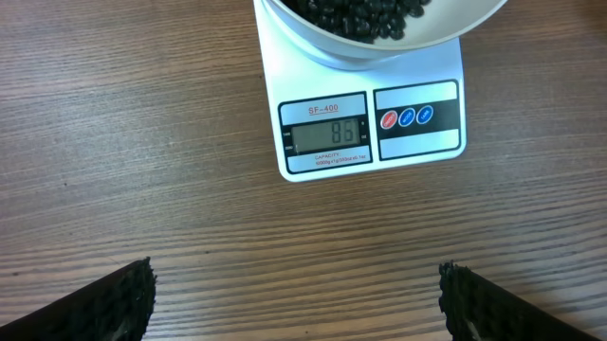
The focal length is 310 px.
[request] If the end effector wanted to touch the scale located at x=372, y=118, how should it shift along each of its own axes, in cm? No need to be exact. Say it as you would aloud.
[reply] right: five centimetres, up: zero centimetres and forward: sixteen centimetres
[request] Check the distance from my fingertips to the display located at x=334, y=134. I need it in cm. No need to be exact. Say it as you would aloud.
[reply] sixteen centimetres
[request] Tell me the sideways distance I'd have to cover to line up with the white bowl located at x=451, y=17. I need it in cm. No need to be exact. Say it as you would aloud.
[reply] right: nine centimetres
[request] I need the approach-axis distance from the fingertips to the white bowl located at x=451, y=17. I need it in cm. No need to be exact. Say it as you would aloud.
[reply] fourteen centimetres
